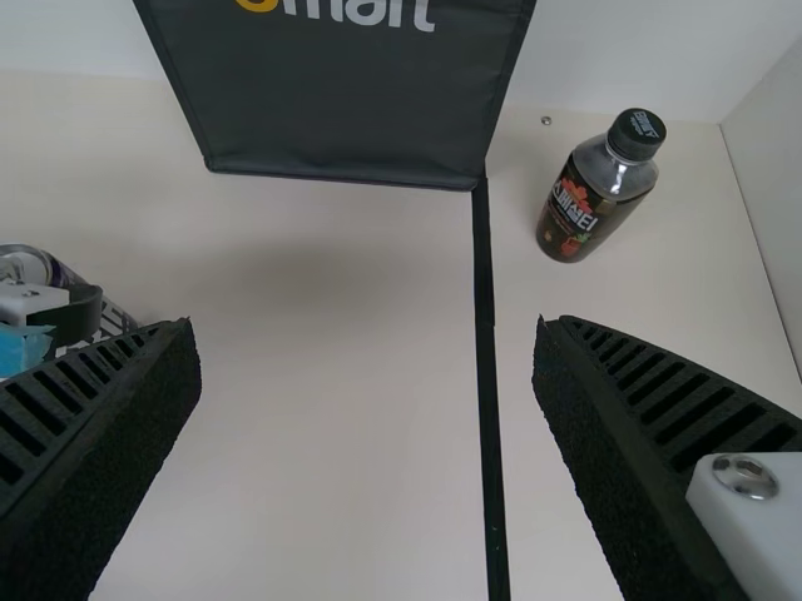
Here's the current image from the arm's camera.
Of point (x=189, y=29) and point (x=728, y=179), point (x=728, y=179) is lower.
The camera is 17 inches above the work surface.
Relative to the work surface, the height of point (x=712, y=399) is 14 inches.
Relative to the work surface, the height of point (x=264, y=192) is 0 inches.
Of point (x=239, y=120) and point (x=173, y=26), point (x=239, y=120) is lower.
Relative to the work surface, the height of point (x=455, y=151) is 2 inches.
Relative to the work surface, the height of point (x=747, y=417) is 14 inches.
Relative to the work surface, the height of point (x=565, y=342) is 13 inches.
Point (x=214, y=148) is 1 inch above the work surface.
